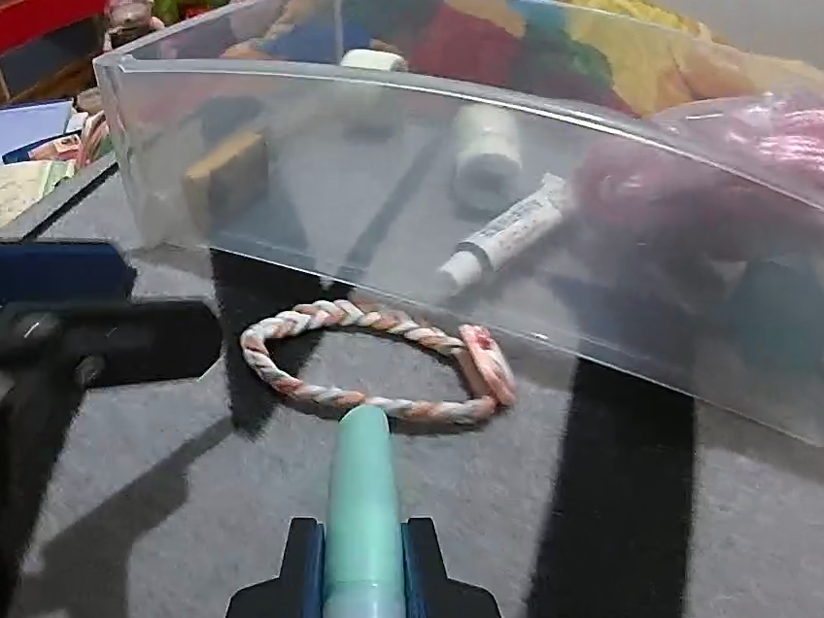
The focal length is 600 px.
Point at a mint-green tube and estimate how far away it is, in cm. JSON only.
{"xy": [361, 526], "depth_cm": 10.9}
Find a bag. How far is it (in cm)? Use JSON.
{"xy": [794, 156], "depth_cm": 10.2}
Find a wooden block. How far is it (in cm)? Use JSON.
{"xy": [225, 171], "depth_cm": 17.6}
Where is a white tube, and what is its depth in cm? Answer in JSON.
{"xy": [502, 239], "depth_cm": 14.9}
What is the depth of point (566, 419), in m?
0.15
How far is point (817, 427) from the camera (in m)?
0.13
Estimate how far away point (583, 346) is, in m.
0.16
